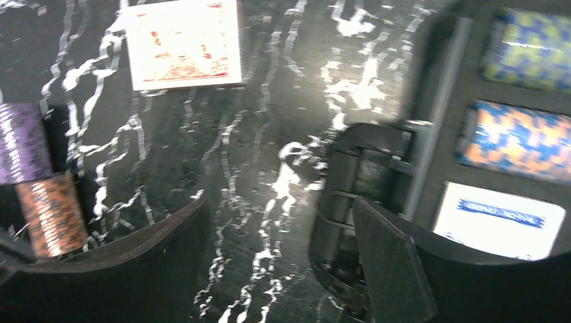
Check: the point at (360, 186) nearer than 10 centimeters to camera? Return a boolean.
false
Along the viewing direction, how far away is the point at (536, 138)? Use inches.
6.2 inches
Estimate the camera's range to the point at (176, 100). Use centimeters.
25.7 centimeters
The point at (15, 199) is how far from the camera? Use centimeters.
30.2 centimeters
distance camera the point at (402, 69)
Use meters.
0.225 meters
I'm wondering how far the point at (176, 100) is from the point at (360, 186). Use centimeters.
17.6 centimeters
